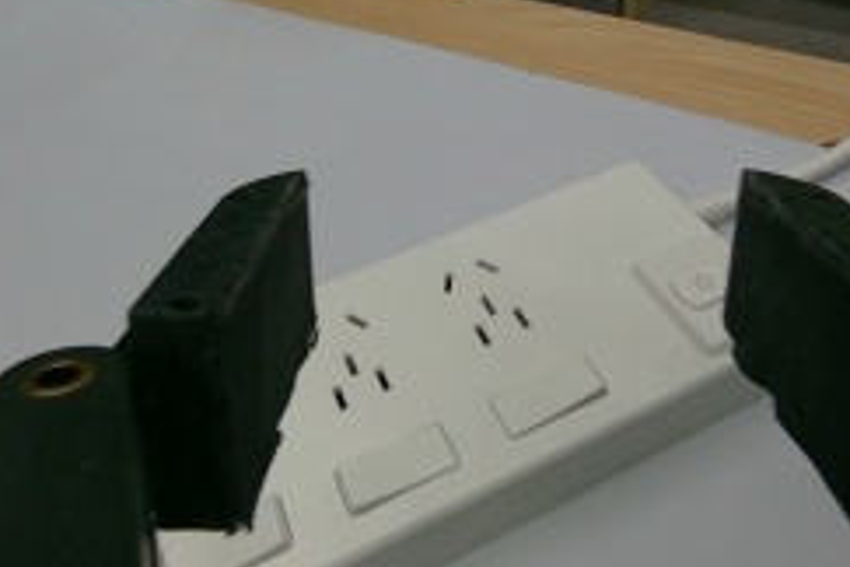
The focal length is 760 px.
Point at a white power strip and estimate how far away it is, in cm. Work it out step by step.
Pixel: (515, 362)
Edge pixels: (371, 266), (503, 529)
Size in the image = √((503 - 371)² + (529 - 266)²) = 294 px
Actual size ≈ 8.6 cm
Depth = focal length · actual size / size in the image = 760 · 8.6 / 294 = 22.2 cm
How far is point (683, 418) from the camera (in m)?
0.206
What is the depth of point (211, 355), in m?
0.069
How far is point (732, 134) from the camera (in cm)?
31.0
